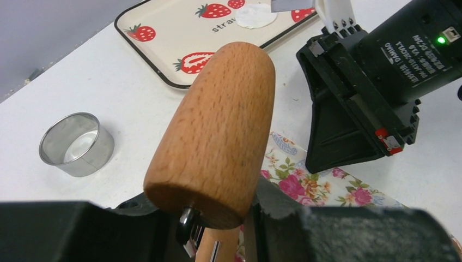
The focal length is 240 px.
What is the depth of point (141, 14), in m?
0.439
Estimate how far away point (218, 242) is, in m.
0.148
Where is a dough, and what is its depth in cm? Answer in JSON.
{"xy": [255, 16], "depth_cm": 39.4}
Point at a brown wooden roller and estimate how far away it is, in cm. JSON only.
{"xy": [202, 174], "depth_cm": 6.5}
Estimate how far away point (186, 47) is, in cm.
37.4
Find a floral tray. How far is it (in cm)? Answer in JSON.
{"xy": [329, 188], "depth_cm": 23.1}
